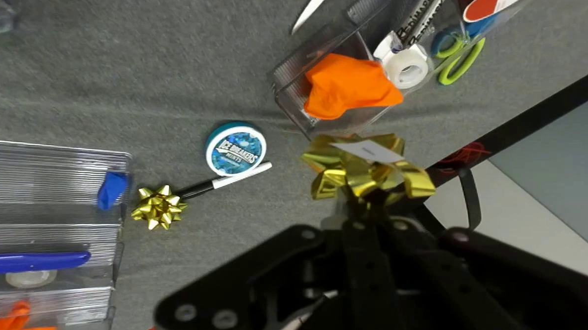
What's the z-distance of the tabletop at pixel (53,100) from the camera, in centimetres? Depth: 36.2 centimetres.
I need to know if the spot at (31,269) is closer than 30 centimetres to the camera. No
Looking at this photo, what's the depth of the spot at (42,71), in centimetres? 34.2 centimetres, roughly.
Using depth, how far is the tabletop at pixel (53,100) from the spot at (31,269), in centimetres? ~20.9 centimetres
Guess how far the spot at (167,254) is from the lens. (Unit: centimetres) It's about 56.6 centimetres away.
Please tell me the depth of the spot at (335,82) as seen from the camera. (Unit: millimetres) Roughly 383 millimetres.
